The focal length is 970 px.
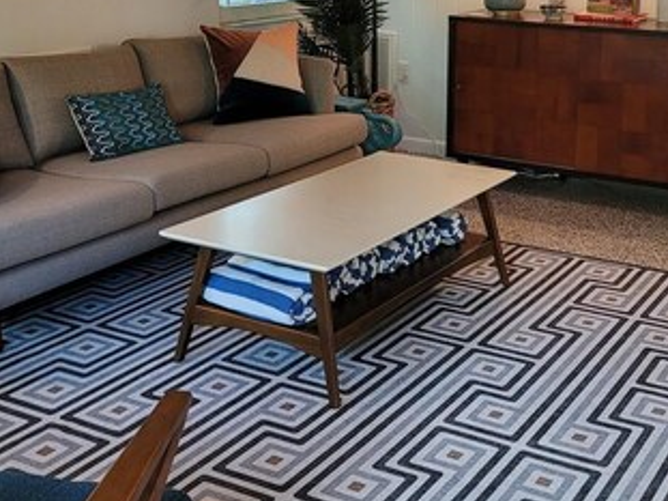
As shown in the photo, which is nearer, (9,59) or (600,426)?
(600,426)

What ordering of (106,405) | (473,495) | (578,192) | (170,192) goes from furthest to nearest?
(578,192) → (170,192) → (106,405) → (473,495)

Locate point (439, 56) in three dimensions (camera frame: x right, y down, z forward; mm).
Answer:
(583, -1074, 5279)

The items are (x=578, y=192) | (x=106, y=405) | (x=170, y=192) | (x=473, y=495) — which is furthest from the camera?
(x=578, y=192)

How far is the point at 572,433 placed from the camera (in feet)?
8.59

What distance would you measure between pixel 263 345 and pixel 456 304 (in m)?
0.72

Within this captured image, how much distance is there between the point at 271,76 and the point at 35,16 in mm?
997

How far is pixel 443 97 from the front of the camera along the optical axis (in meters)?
5.33

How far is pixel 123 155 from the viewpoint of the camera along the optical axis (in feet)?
12.3

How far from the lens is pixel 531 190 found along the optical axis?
15.8 feet

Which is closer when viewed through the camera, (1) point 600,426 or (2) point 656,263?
(1) point 600,426

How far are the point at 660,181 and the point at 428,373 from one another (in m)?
1.90

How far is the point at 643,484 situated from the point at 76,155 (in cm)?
243

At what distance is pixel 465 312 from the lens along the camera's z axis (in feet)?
11.1

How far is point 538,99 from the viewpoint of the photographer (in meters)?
4.52

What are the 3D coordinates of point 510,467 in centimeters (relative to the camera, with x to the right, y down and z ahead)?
(45, 55, 248)

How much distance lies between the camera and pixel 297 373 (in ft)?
9.96

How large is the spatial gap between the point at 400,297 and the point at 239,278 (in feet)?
1.65

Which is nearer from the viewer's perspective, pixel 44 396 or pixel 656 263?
pixel 44 396

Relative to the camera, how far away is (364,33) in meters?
5.05

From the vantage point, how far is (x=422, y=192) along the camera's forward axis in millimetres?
3274

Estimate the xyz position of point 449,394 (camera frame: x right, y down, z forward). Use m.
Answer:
(0.34, 0.42, 2.85)

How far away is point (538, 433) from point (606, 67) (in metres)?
2.23
